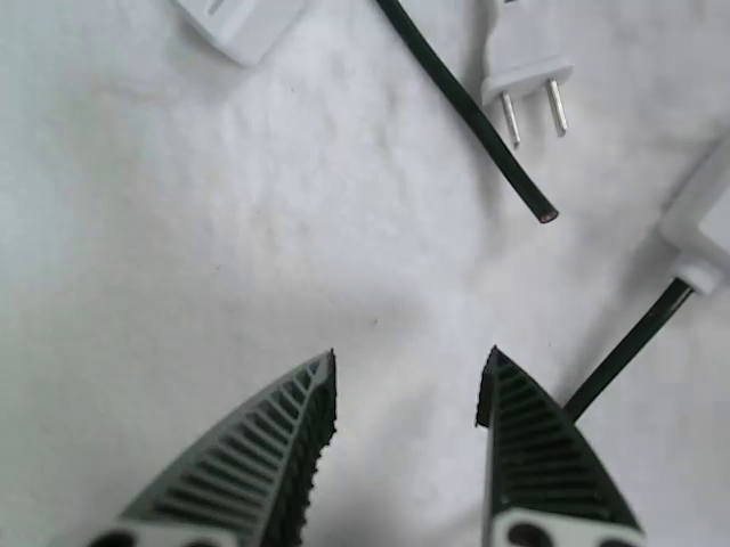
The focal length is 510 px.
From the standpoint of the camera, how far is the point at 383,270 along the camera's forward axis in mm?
157

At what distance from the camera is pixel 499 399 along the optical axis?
0.111 m

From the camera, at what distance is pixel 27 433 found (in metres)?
0.186

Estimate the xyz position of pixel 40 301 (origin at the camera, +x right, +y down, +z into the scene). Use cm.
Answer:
(-11.5, 0.9, 18.2)

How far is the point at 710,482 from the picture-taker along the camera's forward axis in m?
0.143

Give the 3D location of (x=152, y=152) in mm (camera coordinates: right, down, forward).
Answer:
(-71, -40, 170)

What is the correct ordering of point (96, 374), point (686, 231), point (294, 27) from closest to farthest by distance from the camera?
point (686, 231), point (294, 27), point (96, 374)

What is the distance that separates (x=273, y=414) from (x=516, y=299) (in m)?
0.082

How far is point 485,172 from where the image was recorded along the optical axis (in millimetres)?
150

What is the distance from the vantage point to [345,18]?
155 mm

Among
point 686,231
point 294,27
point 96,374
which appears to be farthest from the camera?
point 96,374

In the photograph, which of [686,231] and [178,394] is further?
[178,394]

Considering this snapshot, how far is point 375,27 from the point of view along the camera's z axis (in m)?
0.154

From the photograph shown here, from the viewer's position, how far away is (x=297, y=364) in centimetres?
16.5

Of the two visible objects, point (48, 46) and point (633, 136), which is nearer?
point (633, 136)

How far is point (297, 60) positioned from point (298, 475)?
12.2 centimetres

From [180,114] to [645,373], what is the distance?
161mm

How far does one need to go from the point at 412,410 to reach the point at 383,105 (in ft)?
0.305

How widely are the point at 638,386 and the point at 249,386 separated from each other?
117mm

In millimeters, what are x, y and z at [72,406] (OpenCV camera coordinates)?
(-103, 46, 181)

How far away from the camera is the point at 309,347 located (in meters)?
0.163

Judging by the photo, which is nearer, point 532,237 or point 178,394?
point 532,237

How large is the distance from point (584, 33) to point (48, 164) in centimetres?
17.6
